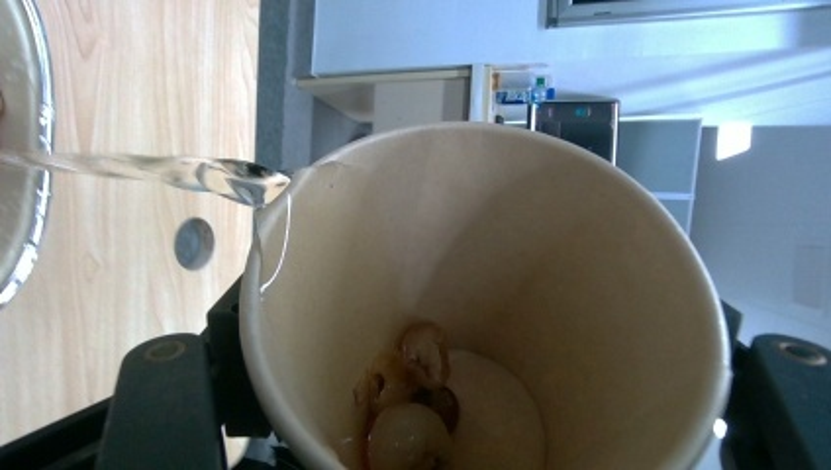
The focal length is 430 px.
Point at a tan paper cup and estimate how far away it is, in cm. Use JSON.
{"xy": [490, 294], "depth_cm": 13.5}
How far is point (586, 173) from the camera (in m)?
0.093
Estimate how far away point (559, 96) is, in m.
1.693
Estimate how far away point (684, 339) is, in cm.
7.2
